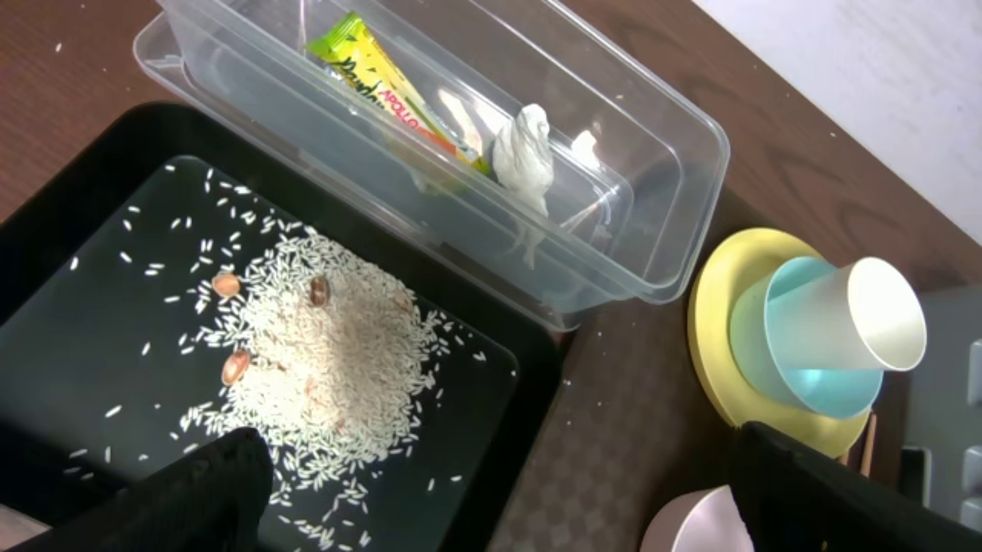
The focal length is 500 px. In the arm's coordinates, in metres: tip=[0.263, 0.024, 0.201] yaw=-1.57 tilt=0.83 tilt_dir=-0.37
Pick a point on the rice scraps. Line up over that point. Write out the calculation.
Rice scraps: at (332, 345)
Where the gripper would land: (356, 439)
Error right in the picture ≈ -0.019 m
Error up in the picture ≈ 0.051 m
Picture right, in the arm's axes = (cos(yaw), sin(yaw)) = (cos(-1.57), sin(-1.57)) = (0.001, -1.000)
Picture up, in the arm's axes = (-sin(yaw), cos(yaw)) = (1.000, 0.001)
Move = error right * picture right + error up * picture up = -0.019 * (0.001, -1.000) + 0.051 * (1.000, 0.001) = (0.051, 0.019) m
New position = tip + move = (0.263, 0.024) + (0.051, 0.019) = (0.314, 0.043) m
Length of the move = sqrt(0.051^2 + 0.019^2) = 0.054 m
Lined up before the move (within 0.02 m)? 0.054 >= 0.02, so no
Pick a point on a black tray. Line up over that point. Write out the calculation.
Black tray: at (92, 230)
Where the gripper would land: (356, 439)
Error right in the picture ≈ -0.146 m
Error up in the picture ≈ 0.104 m
Picture right, in the arm's axes = (cos(yaw), sin(yaw)) = (cos(-1.57), sin(-1.57)) = (0.001, -1.000)
Picture up, in the arm's axes = (-sin(yaw), cos(yaw)) = (1.000, 0.001)
Move = error right * picture right + error up * picture up = -0.146 * (0.001, -1.000) + 0.104 * (1.000, 0.001) = (0.104, 0.146) m
New position = tip + move = (0.263, 0.024) + (0.104, 0.146) = (0.367, 0.170) m
Length of the move = sqrt(0.104^2 + 0.146^2) = 0.179 m
Lined up before the move (within 0.02 m)? 0.179 >= 0.02, so no
